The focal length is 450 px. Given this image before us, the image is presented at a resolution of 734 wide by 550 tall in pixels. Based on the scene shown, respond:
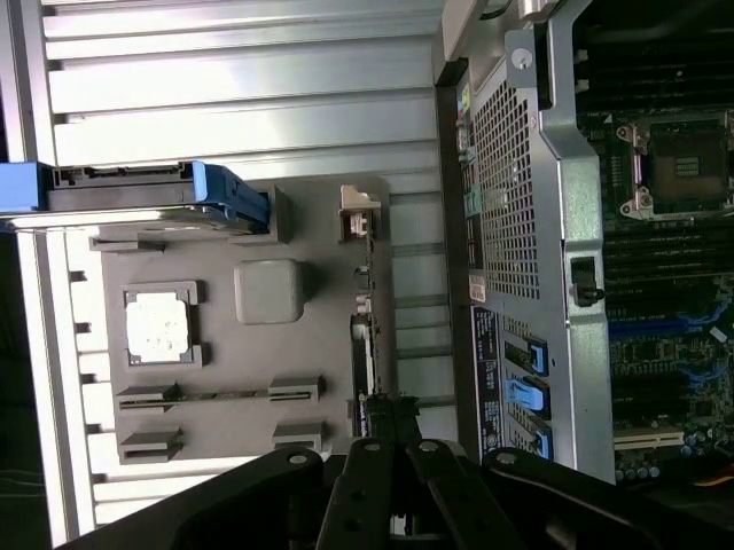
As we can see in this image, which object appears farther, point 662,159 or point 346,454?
point 662,159

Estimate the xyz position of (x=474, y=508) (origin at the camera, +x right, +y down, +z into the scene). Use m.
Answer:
(0.019, 0.041, 0.080)

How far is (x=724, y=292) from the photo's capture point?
333 millimetres

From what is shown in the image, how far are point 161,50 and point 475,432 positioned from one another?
1.225ft

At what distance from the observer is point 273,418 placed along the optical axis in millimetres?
343

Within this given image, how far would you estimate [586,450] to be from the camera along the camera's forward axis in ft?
0.599

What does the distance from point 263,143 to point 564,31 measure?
223 millimetres

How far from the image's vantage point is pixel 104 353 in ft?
1.140

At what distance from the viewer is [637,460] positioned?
0.336 meters

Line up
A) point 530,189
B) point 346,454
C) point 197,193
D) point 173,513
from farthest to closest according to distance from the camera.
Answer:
point 530,189
point 197,193
point 346,454
point 173,513

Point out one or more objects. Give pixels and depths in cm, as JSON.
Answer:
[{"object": "gpu", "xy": [364, 332], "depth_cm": 27.0}]

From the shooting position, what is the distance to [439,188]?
0.344m

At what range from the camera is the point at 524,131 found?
0.680 ft

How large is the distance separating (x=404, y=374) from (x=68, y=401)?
26.3 centimetres

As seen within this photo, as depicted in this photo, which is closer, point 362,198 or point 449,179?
point 362,198

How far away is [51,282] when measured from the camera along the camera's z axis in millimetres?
344

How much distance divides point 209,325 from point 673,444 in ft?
1.153

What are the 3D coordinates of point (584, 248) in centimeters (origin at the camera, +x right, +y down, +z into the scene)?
(8.7, -1.3, 18.0)
